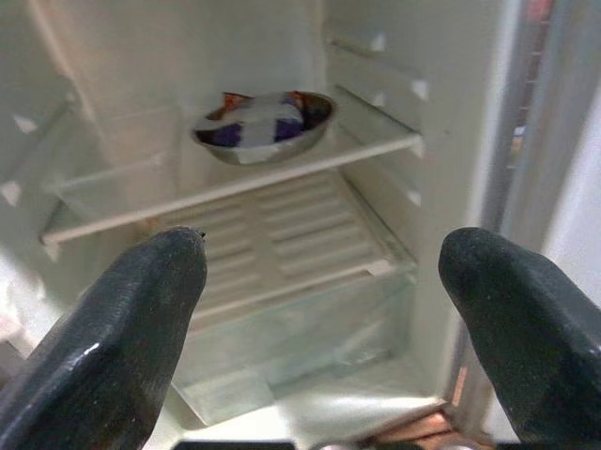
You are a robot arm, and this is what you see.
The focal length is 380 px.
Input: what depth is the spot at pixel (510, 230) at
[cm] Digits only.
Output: 34.1
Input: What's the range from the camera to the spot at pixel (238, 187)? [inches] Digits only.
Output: 14.9
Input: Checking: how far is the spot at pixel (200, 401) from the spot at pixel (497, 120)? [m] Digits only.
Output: 0.532
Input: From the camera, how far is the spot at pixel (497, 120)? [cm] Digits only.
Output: 30.7
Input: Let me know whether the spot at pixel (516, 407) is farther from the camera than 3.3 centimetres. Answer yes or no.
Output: Yes.
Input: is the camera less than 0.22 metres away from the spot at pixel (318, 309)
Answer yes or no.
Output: No.
